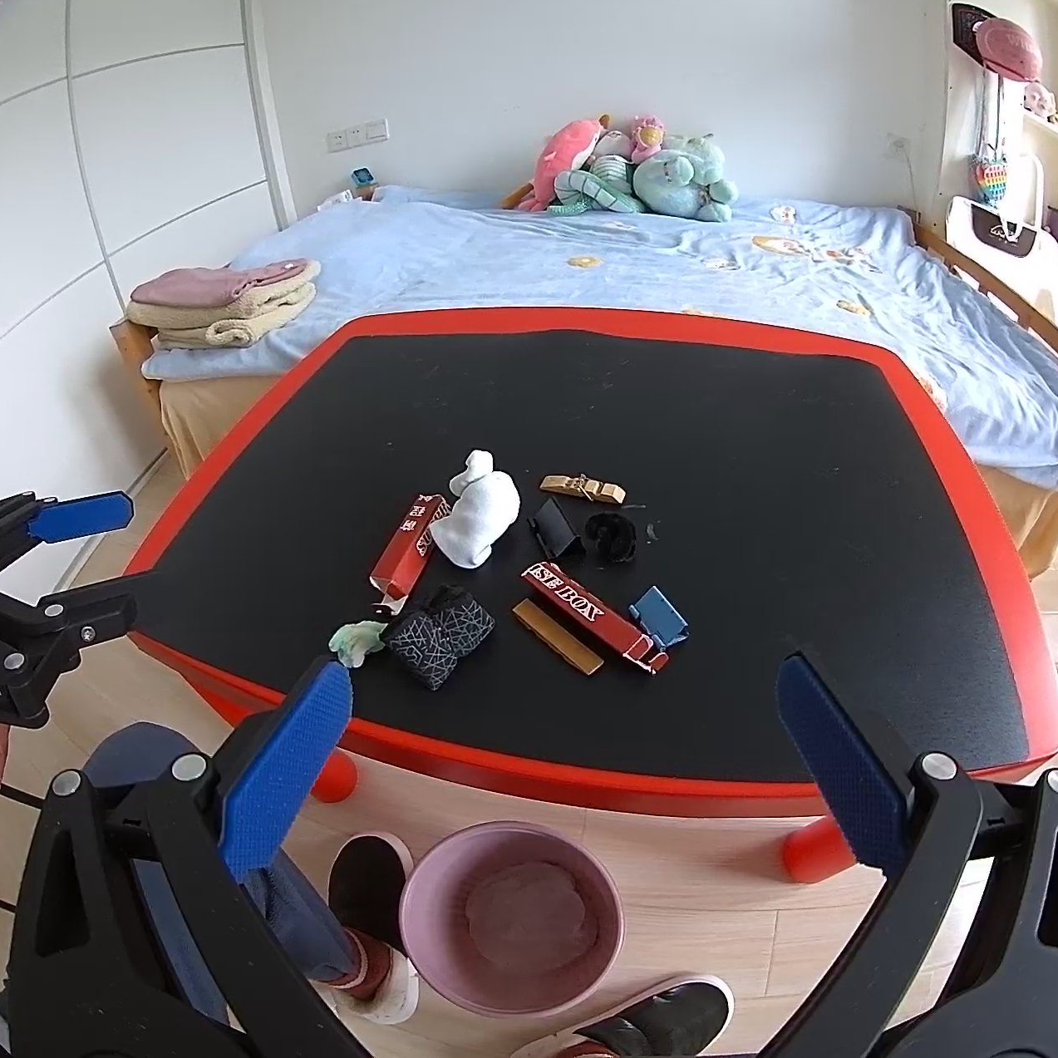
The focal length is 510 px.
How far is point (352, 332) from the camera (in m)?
0.601
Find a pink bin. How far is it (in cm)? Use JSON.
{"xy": [514, 917], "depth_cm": 48.8}
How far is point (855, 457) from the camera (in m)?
0.370
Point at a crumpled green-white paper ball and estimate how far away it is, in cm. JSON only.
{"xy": [356, 639], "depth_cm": 26.0}
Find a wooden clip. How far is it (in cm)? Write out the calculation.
Location: (583, 487)
Endpoints: (542, 479), (624, 496)
Apparent span = √((624 − 542)² + (496 − 479)²) = 84 px
Real span ≈ 6.0 cm
Depth = focal length × real span ÷ apparent span = 510 × 6.0 ÷ 84 = 36.4 cm
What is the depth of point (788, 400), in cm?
43.3
